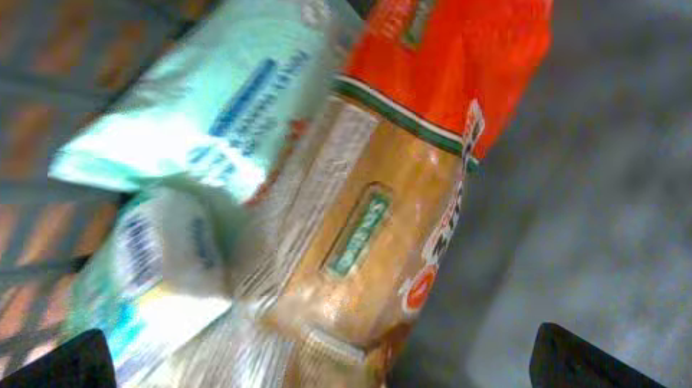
[INFO] farther item, point (111,92) vs point (508,331): Point (508,331).
[INFO] farther from lens, point (659,131) or point (308,338): Point (659,131).
[INFO] distance from camera to the pale green pack seen at (209,86): 0.178 metres.
[INFO] nearer item, point (597,236) vs point (79,15): Point (79,15).
[INFO] camera-to-point (590,118) distance: 0.196 metres.
[INFO] distance the pale green pack seen at (209,86) to point (508,331): 0.160 metres.
